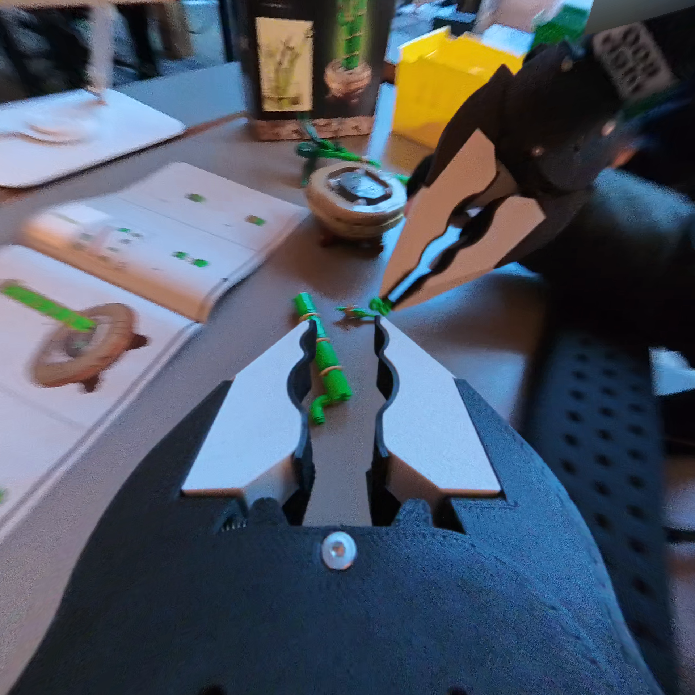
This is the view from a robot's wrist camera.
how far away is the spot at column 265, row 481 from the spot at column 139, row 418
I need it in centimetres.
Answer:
17.1
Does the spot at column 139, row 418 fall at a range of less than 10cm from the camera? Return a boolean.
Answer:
False
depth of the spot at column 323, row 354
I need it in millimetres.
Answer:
221
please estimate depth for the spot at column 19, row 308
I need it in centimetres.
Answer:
21.6
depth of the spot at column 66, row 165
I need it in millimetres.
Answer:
315
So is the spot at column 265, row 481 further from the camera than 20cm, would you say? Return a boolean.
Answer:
False
